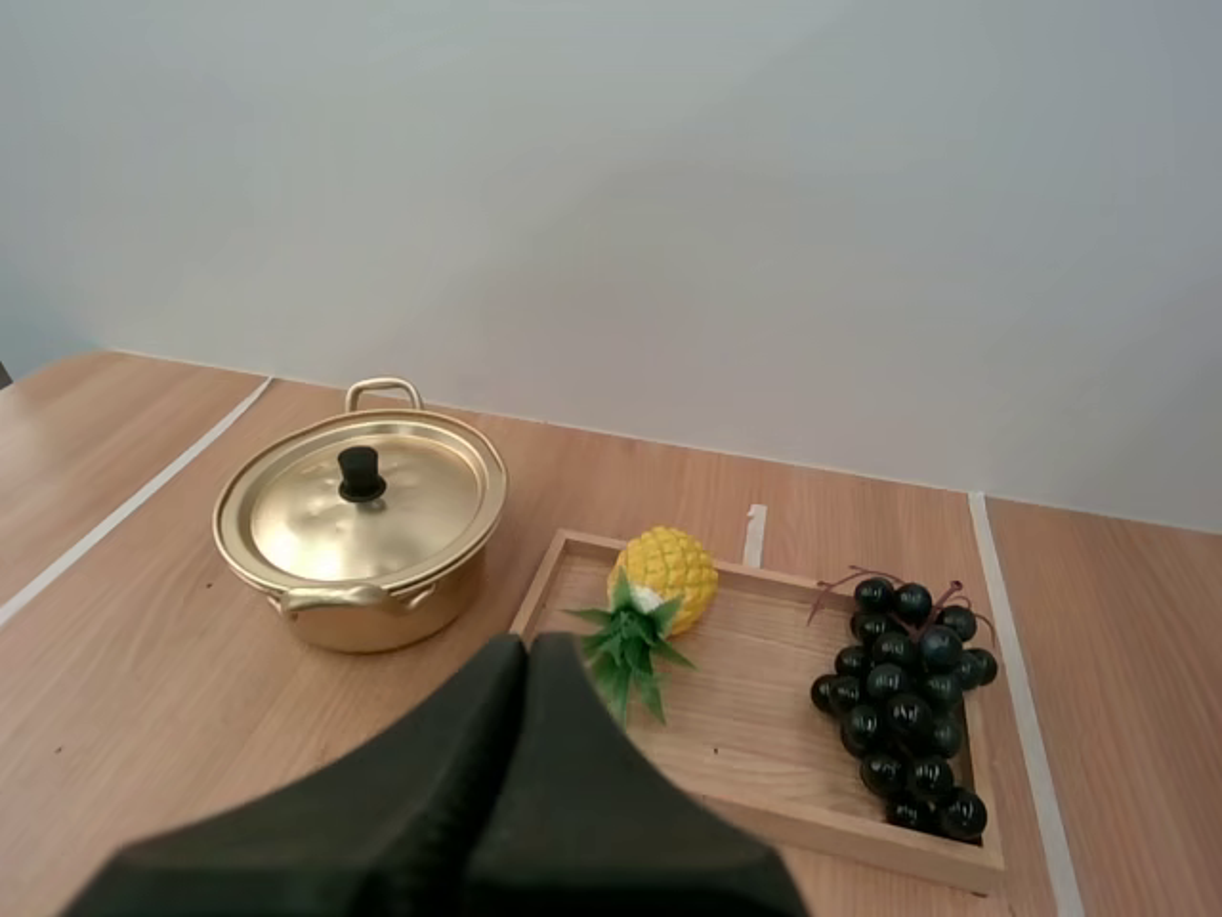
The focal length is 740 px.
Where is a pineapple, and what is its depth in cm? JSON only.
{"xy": [659, 579], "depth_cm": 40.9}
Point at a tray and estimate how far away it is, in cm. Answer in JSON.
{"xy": [745, 755], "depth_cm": 38.7}
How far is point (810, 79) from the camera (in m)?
0.432
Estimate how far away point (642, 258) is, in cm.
52.6
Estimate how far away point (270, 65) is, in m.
0.502
